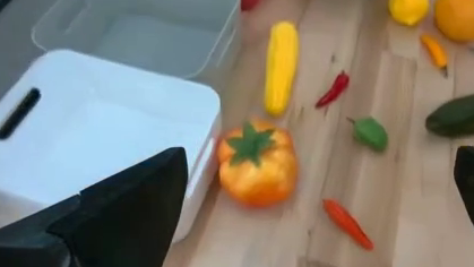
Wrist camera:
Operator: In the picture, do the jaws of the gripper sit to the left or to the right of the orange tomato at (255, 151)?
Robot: right
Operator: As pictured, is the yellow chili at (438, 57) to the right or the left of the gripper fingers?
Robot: right
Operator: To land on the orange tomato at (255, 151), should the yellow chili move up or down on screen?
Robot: down
